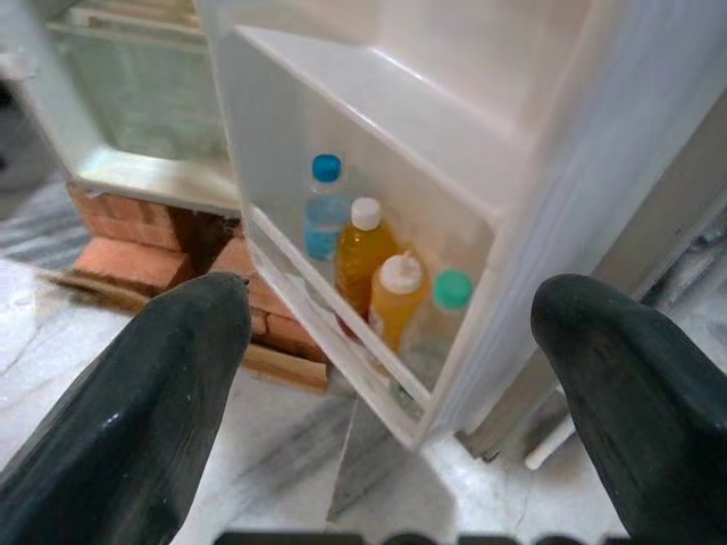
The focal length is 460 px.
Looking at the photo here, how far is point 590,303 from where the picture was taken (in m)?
0.085

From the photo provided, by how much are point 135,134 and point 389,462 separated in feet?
2.391

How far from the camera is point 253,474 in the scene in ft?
2.476

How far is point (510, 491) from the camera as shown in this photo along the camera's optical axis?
2.500ft

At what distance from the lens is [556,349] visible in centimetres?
9.3

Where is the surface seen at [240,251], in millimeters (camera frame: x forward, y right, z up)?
(792, -211, 38)

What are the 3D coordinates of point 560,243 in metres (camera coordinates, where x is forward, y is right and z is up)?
(0.277, 0.120, 0.018)

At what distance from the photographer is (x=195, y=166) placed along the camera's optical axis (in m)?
0.837

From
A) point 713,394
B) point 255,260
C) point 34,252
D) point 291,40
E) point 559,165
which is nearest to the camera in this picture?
point 713,394

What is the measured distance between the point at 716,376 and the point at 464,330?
261 mm

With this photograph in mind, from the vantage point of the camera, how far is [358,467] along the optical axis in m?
0.770

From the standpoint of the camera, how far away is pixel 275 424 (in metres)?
0.806

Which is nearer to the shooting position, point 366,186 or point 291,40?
point 291,40

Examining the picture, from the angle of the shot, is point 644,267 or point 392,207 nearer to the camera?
point 644,267

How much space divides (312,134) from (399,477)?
571mm

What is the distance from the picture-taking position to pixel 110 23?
665 mm

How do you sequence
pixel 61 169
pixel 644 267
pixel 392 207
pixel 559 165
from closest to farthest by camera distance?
pixel 559 165 → pixel 644 267 → pixel 392 207 → pixel 61 169

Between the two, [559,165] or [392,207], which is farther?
[392,207]

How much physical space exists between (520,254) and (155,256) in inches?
33.29

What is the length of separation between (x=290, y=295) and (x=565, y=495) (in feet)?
1.909

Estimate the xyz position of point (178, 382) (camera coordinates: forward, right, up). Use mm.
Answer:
(67, -27, -16)

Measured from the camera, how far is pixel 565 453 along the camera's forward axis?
0.807 m
